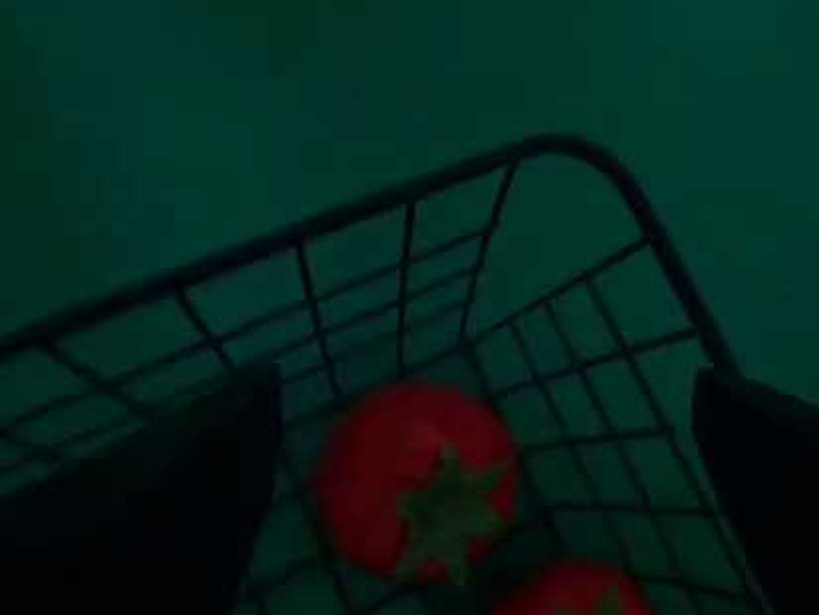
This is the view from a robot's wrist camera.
will need to grip the round red tomato at (417, 465), how wide is it -> 6.4 cm
Depth reading at the round red tomato at (417, 465)? -> 19.8 cm
